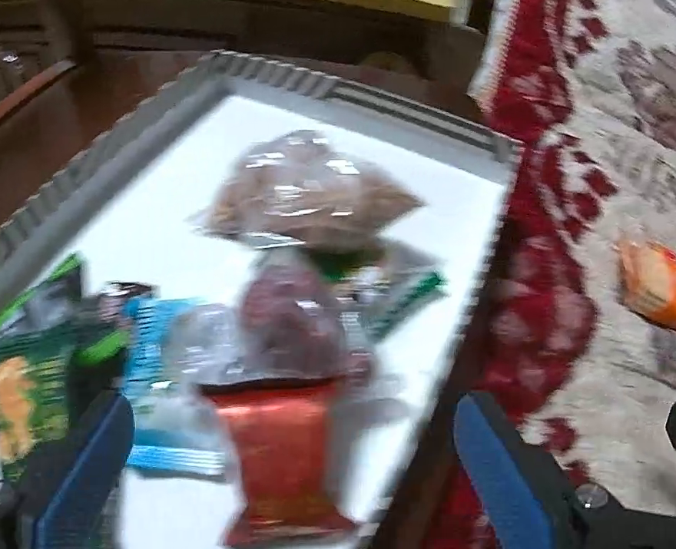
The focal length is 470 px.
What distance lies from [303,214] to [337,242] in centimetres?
1.9

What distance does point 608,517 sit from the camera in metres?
0.07

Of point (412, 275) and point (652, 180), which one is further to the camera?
point (652, 180)

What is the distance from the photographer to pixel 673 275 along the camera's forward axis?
250 mm

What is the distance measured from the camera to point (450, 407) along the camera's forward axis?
21.0 cm

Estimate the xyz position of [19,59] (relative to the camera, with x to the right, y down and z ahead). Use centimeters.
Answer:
(-60.9, -42.3, 69.3)

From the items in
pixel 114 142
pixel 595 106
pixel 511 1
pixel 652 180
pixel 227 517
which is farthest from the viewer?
pixel 511 1

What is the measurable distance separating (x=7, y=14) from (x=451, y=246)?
2.906ft

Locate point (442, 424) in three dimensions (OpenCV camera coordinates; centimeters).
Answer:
(4.8, 6.8, 20.3)

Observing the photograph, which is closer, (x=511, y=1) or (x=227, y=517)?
(x=227, y=517)

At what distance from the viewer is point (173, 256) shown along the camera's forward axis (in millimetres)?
243

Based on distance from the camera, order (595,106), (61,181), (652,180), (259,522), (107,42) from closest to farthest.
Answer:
(259,522), (61,181), (652,180), (595,106), (107,42)

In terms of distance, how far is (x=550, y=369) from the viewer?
23.7cm

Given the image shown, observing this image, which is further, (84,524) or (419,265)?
(419,265)

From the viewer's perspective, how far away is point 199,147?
29.5 centimetres

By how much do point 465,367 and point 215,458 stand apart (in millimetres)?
129

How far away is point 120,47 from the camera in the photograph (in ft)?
2.10

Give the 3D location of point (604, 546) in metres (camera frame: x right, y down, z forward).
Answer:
(0.045, 0.045, 0.060)

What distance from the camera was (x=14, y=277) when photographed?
216 mm

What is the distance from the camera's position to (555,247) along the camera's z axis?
28.9cm

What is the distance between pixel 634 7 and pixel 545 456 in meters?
0.57

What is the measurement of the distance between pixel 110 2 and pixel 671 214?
75.6 cm

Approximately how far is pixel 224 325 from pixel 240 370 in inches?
0.75
